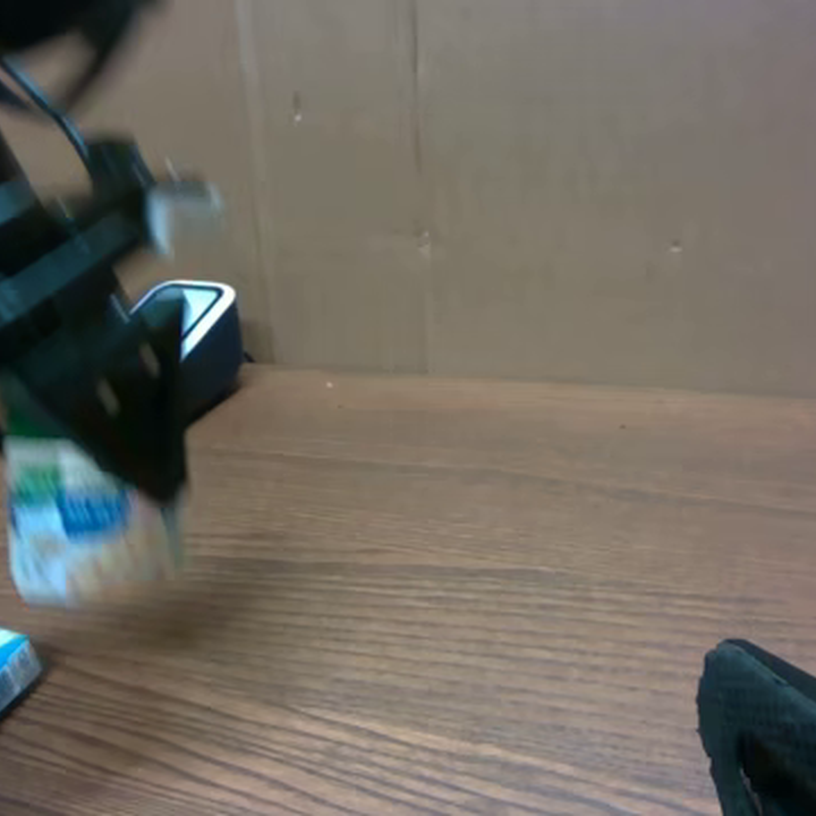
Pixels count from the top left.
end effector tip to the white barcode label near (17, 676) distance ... 30 centimeters.
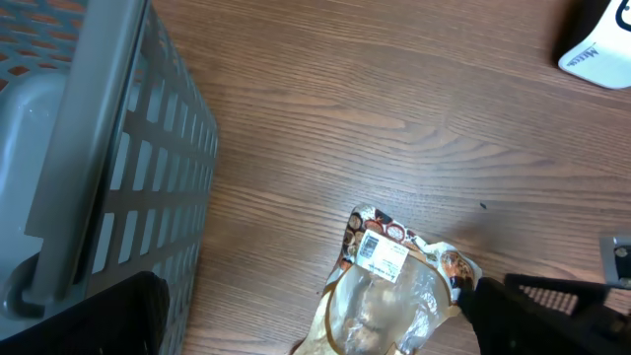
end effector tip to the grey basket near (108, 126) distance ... 9 centimeters.
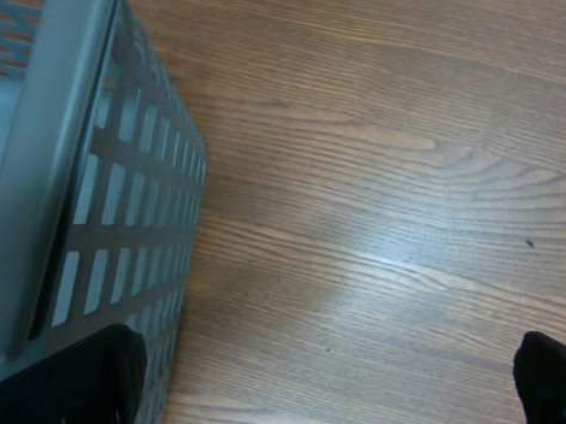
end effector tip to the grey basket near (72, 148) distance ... 9 centimeters.
